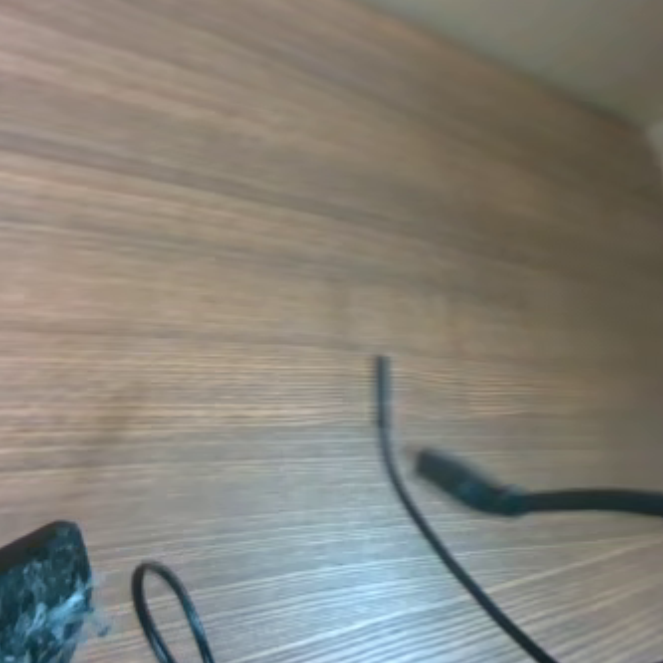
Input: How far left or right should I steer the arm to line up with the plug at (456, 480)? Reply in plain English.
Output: I'd say 3.5 cm to the right.
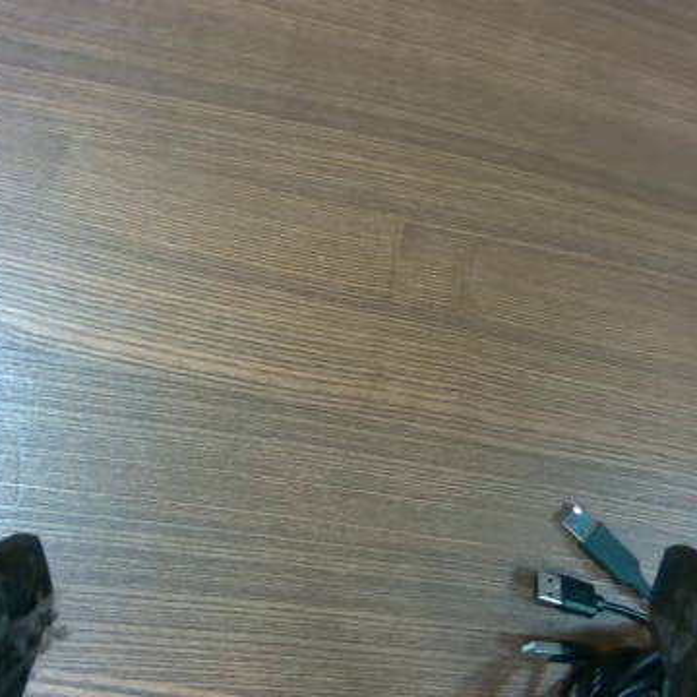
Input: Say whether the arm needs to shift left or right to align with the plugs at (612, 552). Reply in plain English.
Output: Right, as far as I can tell.
